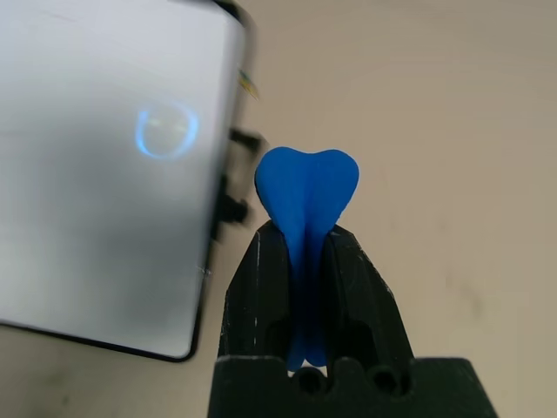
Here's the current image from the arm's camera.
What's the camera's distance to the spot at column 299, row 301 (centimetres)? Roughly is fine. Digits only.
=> 11
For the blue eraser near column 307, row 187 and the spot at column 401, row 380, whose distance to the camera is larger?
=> blue eraser near column 307, row 187
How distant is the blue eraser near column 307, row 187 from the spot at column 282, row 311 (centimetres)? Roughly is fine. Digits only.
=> 5
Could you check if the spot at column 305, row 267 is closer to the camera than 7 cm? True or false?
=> false
